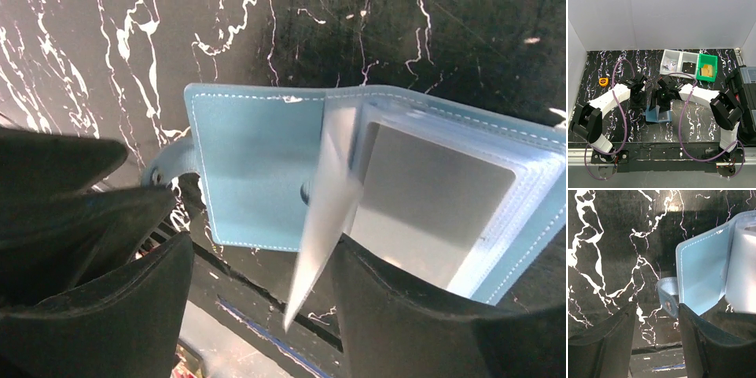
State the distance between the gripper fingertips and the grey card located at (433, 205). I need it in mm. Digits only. 73
